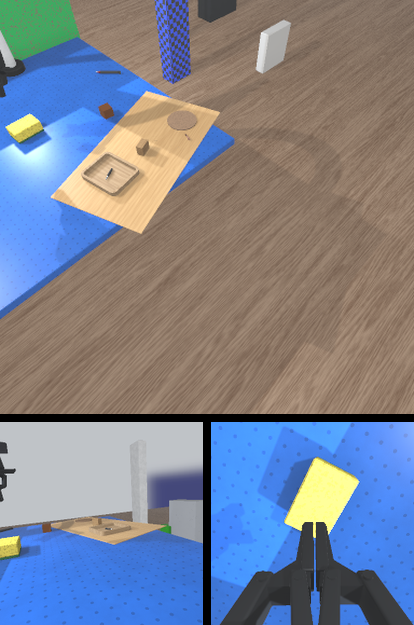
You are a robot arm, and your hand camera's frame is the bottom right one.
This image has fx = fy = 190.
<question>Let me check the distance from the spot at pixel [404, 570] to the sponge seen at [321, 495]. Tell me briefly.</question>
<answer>Roughly 18 cm.</answer>
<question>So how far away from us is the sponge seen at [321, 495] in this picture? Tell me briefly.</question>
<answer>Somewhere near 22 cm.</answer>
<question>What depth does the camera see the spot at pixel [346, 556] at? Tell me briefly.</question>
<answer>It's roughly 29 cm from the lens.</answer>
